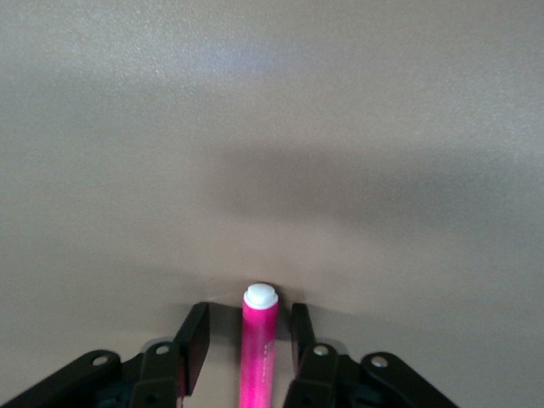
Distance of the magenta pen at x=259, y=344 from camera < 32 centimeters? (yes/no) yes
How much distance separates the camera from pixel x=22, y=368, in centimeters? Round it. 17 centimeters
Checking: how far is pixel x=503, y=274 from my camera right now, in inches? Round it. 6 inches
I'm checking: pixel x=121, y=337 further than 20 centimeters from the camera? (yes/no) no
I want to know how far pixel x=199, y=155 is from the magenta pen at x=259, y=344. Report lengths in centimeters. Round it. 8 centimeters
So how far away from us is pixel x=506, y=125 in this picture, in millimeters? 126 millimeters
